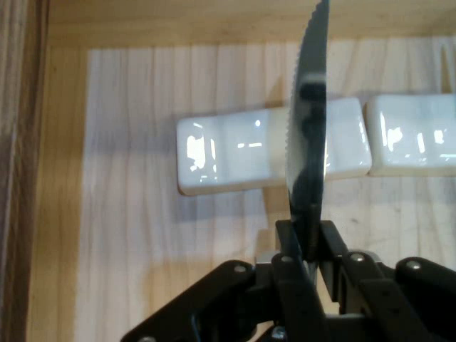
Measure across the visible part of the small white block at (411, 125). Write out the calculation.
Real size: about 4.6 cm
Opposite edges: (411, 95), (411, 175)
Apparent size = 175 - 95 = 80 px
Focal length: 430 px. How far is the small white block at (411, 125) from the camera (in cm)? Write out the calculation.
Distance from the camera = focal length * real size / apparent size = 430 * 4.6 / 80 = 24.7 cm
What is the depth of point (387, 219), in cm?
25.6
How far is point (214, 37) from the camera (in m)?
0.277
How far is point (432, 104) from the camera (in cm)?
24.8
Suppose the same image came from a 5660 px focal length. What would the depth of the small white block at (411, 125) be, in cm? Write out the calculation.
Distance from the camera = focal length * real size / apparent size = 5660 * 4.6 / 80 = 325.4 cm
